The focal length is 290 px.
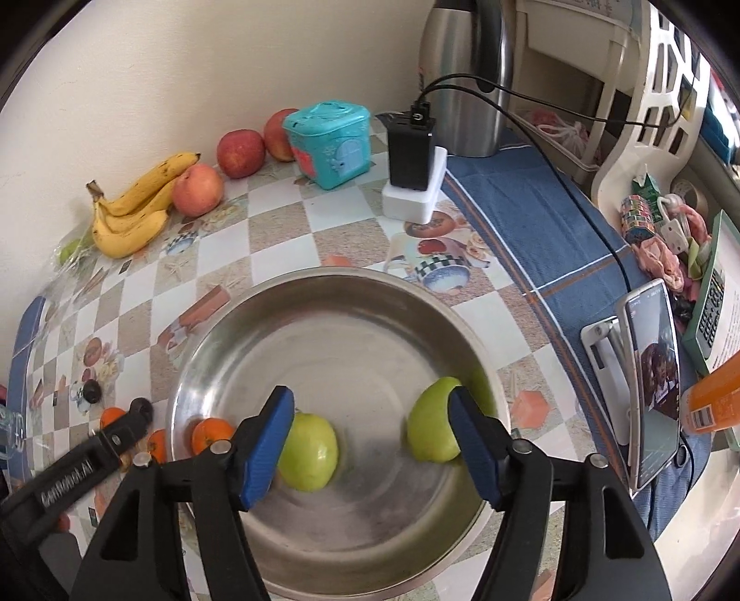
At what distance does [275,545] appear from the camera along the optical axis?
140mm

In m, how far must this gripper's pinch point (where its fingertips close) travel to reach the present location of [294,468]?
0.067

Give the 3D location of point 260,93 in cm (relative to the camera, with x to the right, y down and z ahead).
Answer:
(-16.5, -34.1, 30.7)

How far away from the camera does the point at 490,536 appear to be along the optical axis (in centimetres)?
13.7

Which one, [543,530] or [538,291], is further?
[538,291]

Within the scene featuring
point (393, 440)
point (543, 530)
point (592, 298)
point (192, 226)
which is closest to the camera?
point (543, 530)

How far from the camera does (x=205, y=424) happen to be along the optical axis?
0.164 meters

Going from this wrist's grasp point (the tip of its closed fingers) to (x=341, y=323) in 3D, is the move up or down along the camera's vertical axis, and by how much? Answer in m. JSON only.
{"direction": "up", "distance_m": 0.032}

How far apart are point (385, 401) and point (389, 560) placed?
0.370 feet

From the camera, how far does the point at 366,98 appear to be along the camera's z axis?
0.366 meters

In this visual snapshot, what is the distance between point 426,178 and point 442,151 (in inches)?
3.55

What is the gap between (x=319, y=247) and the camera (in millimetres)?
258

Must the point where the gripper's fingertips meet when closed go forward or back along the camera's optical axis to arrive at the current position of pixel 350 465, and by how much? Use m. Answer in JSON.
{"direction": "forward", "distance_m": 0.043}

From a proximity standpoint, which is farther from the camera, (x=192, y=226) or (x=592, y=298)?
(x=192, y=226)

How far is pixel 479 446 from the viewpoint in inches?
2.97

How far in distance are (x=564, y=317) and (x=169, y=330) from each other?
0.369 m

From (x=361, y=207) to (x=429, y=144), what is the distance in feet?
0.349

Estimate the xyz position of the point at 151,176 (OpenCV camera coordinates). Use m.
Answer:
(-0.312, -0.204, 0.280)

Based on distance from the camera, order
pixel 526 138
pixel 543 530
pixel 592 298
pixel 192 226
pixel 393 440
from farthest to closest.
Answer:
pixel 526 138, pixel 192 226, pixel 592 298, pixel 393 440, pixel 543 530

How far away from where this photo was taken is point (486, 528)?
140mm

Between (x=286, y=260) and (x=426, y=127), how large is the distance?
17.3cm

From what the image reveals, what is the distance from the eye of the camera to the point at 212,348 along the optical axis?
194 mm

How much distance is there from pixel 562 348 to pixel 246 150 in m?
0.420

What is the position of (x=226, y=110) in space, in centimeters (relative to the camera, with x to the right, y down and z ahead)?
(-21.8, -31.9, 30.8)

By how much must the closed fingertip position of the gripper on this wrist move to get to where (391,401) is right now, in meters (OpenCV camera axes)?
(0.015, 0.021, 0.061)

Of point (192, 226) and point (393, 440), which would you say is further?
point (192, 226)

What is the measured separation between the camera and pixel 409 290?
0.193 meters
